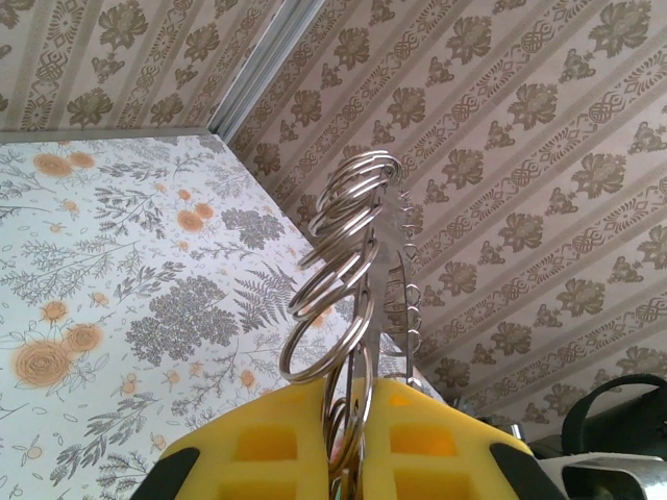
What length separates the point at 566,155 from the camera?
606 millimetres

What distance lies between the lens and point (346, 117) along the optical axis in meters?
0.74

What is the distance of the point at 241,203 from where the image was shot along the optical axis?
717 mm

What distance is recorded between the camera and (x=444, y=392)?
0.80 metres

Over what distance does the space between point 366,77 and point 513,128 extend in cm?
26.1

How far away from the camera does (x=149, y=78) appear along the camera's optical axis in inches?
24.45

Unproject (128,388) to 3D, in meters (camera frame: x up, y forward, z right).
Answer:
(-0.138, 0.405, -0.210)

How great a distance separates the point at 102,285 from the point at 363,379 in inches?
18.03

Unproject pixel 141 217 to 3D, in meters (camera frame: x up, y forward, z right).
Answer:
(0.046, 0.551, -0.267)

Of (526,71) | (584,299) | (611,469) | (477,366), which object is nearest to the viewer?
(611,469)

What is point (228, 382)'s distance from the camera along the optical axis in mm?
481

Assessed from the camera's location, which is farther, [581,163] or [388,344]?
[388,344]

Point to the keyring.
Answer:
(348, 231)

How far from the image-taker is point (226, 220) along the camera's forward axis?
0.66m

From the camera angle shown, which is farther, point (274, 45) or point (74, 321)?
point (274, 45)

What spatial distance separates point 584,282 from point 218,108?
734 millimetres

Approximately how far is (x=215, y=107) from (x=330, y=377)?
2.683ft

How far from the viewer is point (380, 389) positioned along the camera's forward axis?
0.08m
